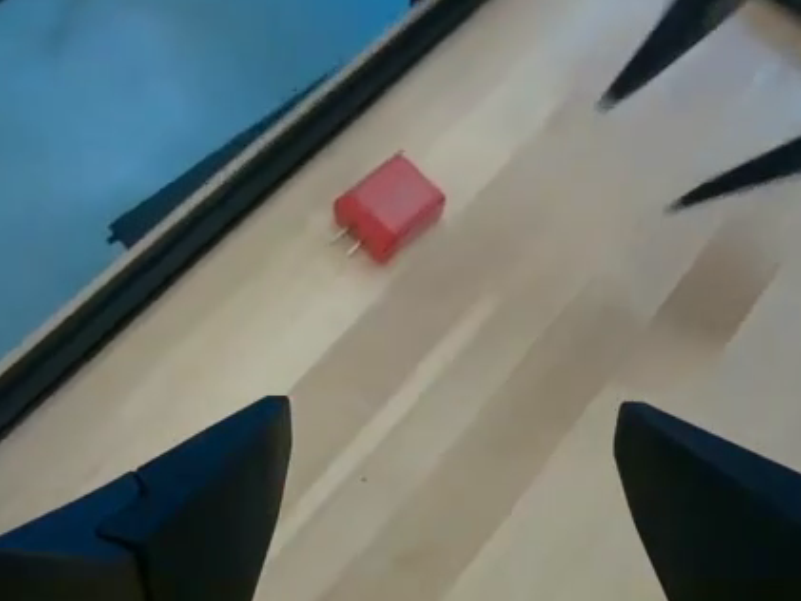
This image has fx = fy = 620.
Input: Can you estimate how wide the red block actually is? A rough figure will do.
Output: ~0.06m.
